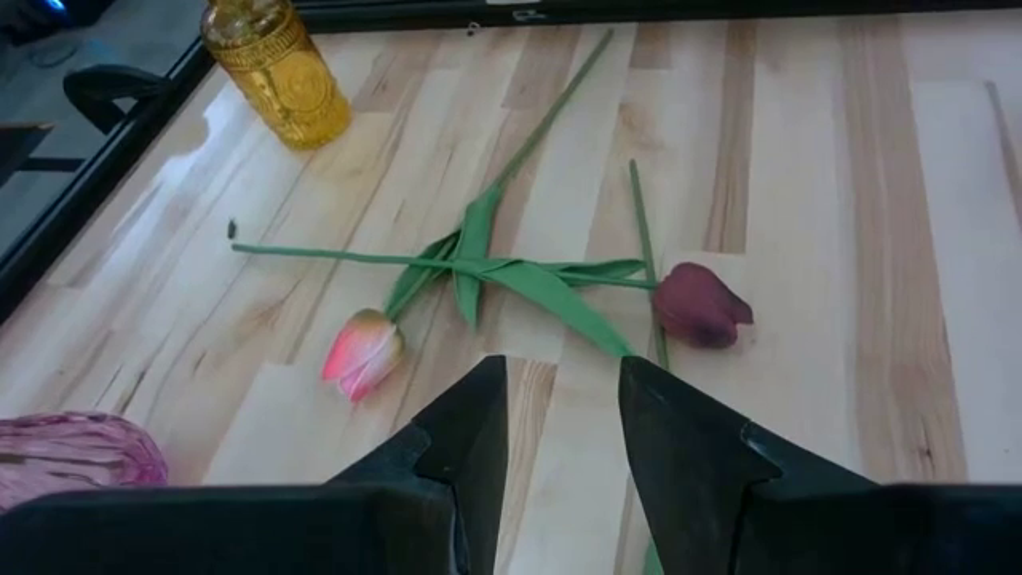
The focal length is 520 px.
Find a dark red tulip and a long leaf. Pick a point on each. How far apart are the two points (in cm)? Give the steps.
Dark red tulip: at (700, 310), depth ≈ 24.3 cm
Long leaf: at (534, 281), depth ≈ 28.2 cm
Difference in the image plane ≈ 7.8 cm
Depth difference = 28.2 - 24.3 = 3.9 cm
Distance = sqrt(difference in the image plane^2 + depth difference^2) = sqrt(7.8^2 + 3.9^2) = 8.7 cm
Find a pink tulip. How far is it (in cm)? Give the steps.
Location: (368, 350)
Opposite edges: (337, 383), (390, 322)
Apparent span = sqrt((390 - 337)^2 + (383 - 322)^2) = 81 px
True span ≈ 4.1 cm
Depth = focal length * true span / apparent span = 520 * 4.1 / 81 = 26.3 cm
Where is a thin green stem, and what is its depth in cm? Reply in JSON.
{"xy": [633, 166], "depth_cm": 33.0}
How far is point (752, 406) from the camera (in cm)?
24.0
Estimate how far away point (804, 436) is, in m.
0.23
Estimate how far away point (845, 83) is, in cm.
33.0
